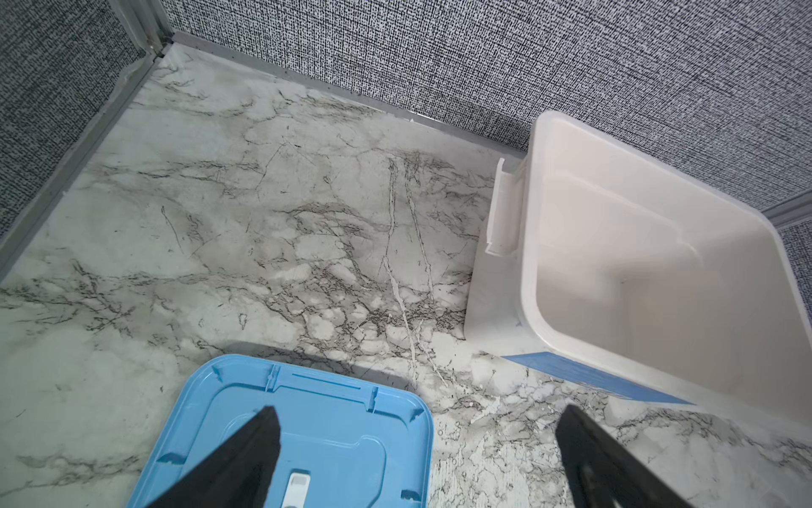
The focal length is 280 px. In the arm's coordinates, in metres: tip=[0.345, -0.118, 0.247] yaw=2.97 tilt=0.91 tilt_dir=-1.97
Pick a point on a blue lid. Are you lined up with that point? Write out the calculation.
Blue lid: pixel (356, 427)
Where the gripper would land, going straight down: (353, 405)
Error right in the picture ~ 0.005 m
Error up in the picture ~ -0.019 m
Picture right, in the arm's axes = (cos(yaw), sin(yaw)) = (cos(2.97), sin(2.97)) = (-0.985, 0.171)
Picture up, in the arm's axes = (-sin(yaw), cos(yaw)) = (-0.171, -0.985)
Move = error right * picture right + error up * picture up = 0.005 * (-0.985, 0.171) + (-0.019) * (-0.171, -0.985) = (-0.002, 0.020) m
Goal = tip + move = (0.345, -0.118) + (-0.002, 0.020) = (0.343, -0.098) m
Distance to move = sqrt((-0.002)**2 + 0.020**2) = 0.02010 m
Lined up (within 0.02 m)? 0.02010 >= 0.02, so no
